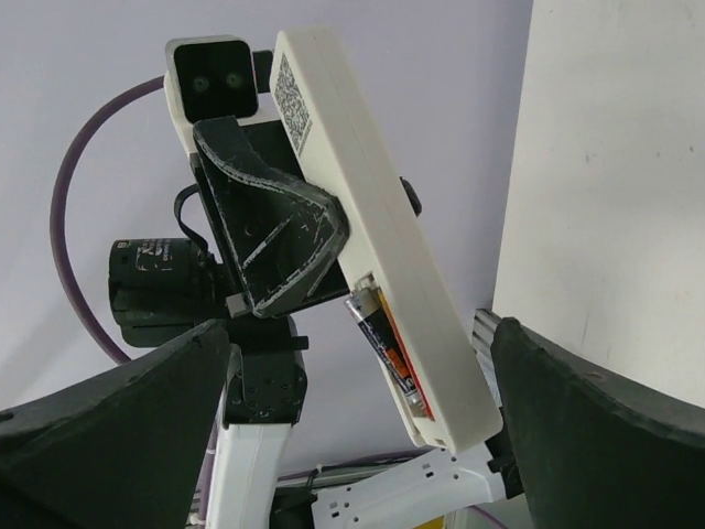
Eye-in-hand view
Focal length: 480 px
- Which is farther from the spot the photo was taken from, the point at (x=500, y=147) or the point at (x=8, y=455)?
(1) the point at (x=500, y=147) (2) the point at (x=8, y=455)
- (1) the point at (x=500, y=147)
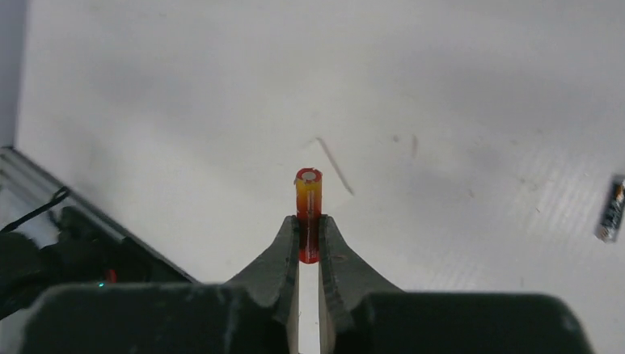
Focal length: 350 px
- Which is farther from the spot the photo was taken from, the point at (x=623, y=38) or the point at (x=259, y=179)?
(1) the point at (x=259, y=179) (2) the point at (x=623, y=38)
- (1) the point at (x=259, y=179)
